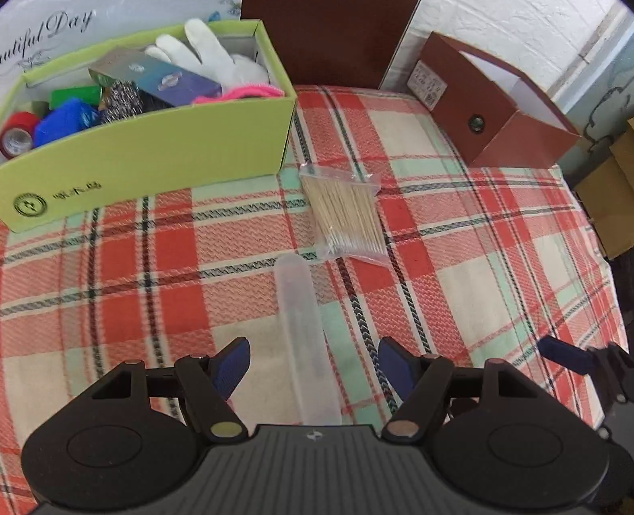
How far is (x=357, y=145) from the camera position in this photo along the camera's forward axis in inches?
11.89

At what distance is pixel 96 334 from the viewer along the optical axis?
16.9cm

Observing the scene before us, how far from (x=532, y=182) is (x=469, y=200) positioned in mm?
197

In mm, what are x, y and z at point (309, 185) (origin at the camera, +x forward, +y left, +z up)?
(264, 7, 65)

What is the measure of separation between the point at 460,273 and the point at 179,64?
1.090 feet

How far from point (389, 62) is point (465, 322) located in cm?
34.2

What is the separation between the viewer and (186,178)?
0.730 feet

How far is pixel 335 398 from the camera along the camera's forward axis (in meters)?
0.20

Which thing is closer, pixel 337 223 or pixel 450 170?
pixel 337 223

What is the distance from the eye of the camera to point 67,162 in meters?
0.15

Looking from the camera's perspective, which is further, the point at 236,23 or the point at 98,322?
the point at 236,23

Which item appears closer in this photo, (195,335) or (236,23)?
(195,335)

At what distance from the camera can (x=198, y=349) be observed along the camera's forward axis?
0.19 meters

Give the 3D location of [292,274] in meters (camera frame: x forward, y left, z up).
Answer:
(0.228, 0.019, -0.013)

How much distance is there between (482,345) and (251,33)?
15.44 inches

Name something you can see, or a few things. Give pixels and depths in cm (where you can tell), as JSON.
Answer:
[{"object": "long tube", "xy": [303, 339], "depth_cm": 21.1}, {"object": "red tape roll", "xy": [16, 131]}, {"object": "dark printed carton", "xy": [165, 79], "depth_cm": 18.4}, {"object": "white glove", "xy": [213, 53], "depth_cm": 21.6}, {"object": "green box", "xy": [156, 157], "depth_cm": 18.9}, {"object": "pink band", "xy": [246, 93]}]

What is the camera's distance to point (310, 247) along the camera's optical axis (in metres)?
0.24

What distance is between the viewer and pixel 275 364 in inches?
7.81
